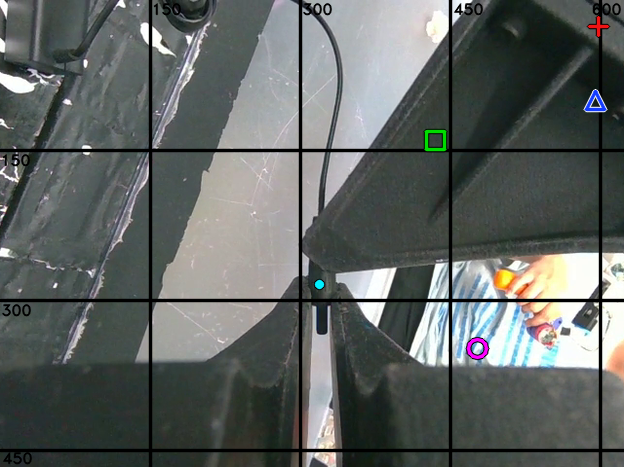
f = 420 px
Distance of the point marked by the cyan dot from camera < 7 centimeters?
no

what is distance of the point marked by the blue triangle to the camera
8.9 centimeters

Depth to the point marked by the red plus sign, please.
7.6 centimeters

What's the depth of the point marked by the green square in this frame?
10.0 centimeters

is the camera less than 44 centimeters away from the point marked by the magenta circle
no

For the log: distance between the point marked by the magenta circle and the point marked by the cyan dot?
97.9 centimeters

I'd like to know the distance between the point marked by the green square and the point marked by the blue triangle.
3.5 centimeters

